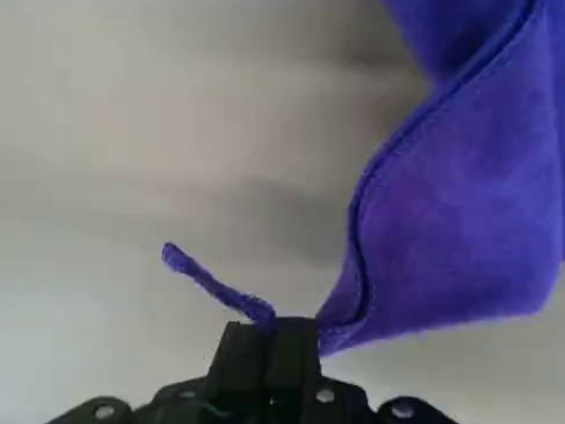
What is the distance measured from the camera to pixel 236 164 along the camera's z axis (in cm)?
23.2

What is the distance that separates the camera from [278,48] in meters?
0.20

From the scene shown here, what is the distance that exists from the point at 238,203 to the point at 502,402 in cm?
21.2

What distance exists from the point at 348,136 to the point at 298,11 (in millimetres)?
60

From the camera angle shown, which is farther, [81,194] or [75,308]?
[75,308]

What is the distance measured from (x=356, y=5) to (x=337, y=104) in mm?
43

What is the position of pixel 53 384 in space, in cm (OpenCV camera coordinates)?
(-18.7, 14.1, 37.6)

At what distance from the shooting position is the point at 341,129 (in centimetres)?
21.0

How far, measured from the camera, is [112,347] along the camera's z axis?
0.33 metres

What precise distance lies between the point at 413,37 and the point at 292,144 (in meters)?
0.07

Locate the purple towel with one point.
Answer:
(473, 186)

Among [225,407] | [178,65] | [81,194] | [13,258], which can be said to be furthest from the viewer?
[13,258]

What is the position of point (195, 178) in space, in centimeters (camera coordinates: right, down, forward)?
(-4.6, -1.8, 24.1)

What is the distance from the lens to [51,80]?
22.8 cm

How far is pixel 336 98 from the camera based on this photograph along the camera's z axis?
203 mm

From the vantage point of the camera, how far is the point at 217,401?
0.354ft

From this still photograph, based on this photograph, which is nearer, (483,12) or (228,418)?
(228,418)

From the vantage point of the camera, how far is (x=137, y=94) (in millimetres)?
222
